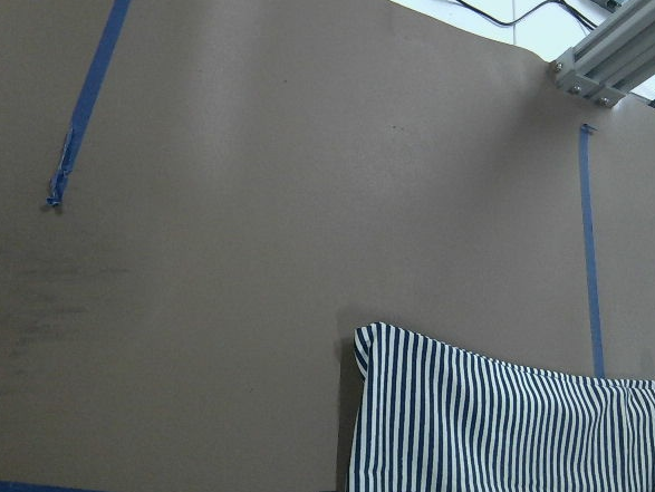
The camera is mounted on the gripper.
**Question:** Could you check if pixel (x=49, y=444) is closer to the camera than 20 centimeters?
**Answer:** No

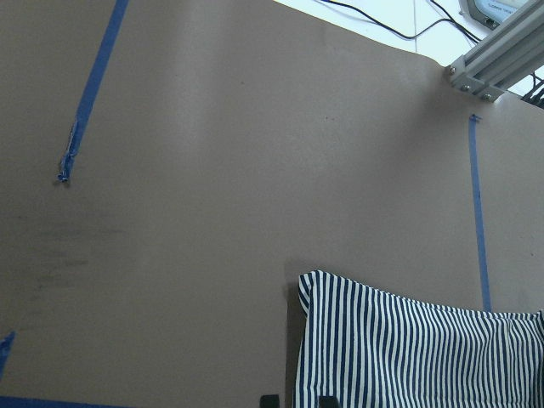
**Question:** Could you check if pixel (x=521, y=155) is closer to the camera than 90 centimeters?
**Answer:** Yes

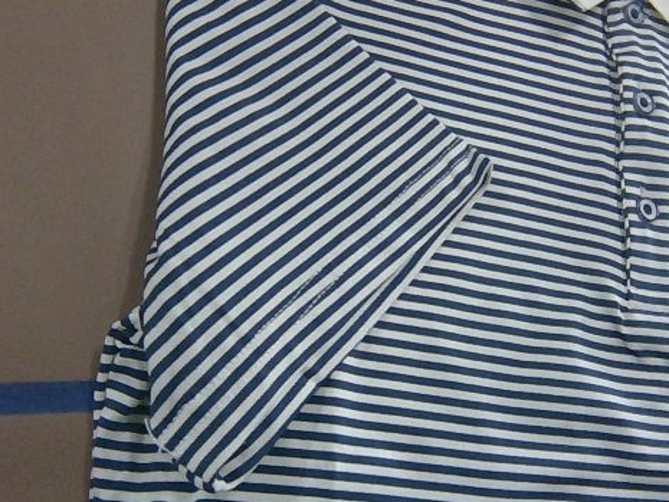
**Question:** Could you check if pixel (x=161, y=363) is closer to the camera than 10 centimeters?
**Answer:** No

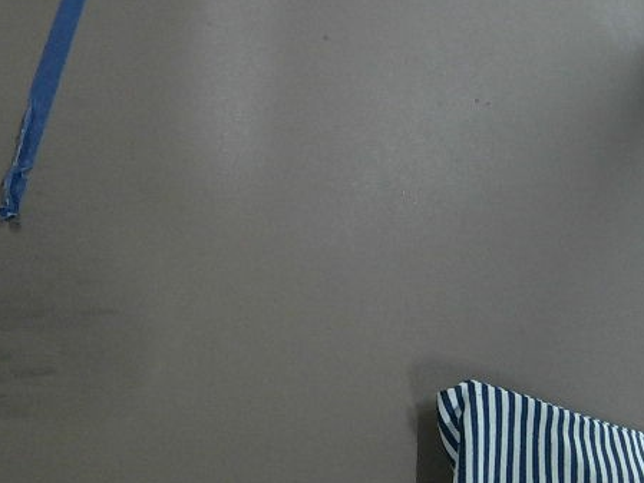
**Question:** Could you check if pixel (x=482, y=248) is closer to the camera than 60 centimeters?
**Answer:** Yes

